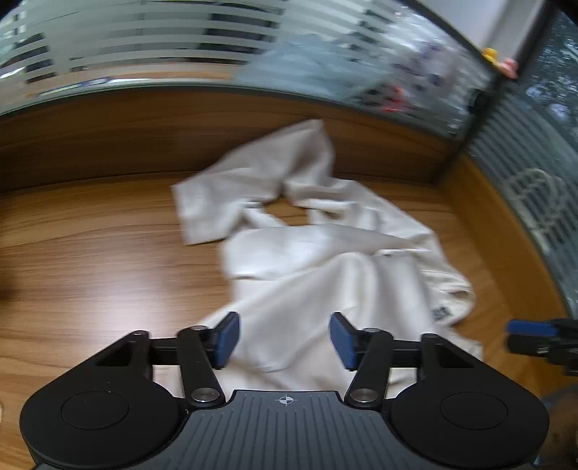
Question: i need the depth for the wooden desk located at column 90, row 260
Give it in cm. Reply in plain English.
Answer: The distance from the camera to the wooden desk located at column 90, row 260 is 24.3 centimeters.

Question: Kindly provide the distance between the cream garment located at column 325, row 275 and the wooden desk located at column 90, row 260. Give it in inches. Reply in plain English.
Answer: The distance of the cream garment located at column 325, row 275 from the wooden desk located at column 90, row 260 is about 10.2 inches.

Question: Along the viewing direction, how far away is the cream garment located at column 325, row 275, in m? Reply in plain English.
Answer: From the lens, the cream garment located at column 325, row 275 is about 0.263 meters away.

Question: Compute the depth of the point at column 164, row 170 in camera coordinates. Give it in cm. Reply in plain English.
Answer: The point at column 164, row 170 lies at roughly 38.4 centimeters from the camera.

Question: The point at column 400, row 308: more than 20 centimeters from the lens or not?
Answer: Yes

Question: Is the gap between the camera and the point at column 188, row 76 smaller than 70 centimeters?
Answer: Yes

